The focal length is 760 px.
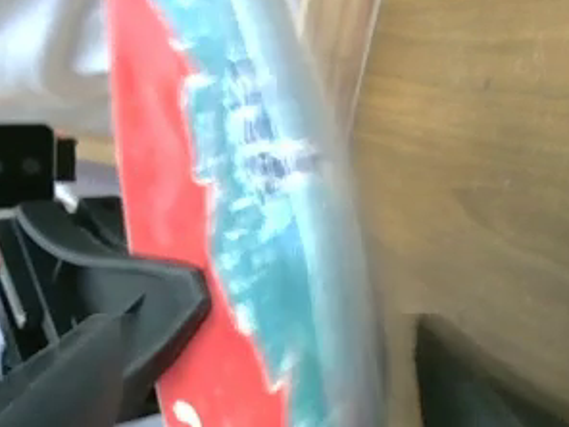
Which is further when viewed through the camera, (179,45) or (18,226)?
(18,226)

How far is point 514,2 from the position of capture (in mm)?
372

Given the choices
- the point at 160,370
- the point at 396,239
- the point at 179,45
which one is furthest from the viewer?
the point at 396,239

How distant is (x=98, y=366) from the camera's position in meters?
0.131

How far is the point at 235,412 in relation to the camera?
22.5 cm

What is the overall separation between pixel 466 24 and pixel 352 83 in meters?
0.129

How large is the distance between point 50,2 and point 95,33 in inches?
1.60

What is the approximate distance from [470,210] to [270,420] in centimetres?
21.3

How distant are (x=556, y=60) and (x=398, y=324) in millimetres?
174

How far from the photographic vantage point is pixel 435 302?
0.401 meters

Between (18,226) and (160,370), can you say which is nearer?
(160,370)

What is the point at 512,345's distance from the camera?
33.6 cm

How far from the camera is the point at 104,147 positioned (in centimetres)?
59.8

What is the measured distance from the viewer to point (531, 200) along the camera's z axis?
33.8cm

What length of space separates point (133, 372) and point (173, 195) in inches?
2.59

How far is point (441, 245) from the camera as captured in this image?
40.3 centimetres

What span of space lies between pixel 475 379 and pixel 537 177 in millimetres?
249

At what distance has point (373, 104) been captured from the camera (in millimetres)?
509

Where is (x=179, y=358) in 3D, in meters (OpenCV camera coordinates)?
(-0.037, 0.052, 0.269)

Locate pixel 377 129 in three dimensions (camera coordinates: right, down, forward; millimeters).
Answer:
(62, -55, 500)

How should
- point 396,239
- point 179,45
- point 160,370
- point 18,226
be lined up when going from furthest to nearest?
point 396,239
point 18,226
point 160,370
point 179,45

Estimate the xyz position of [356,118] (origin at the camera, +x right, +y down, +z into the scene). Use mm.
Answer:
(51, -67, 534)
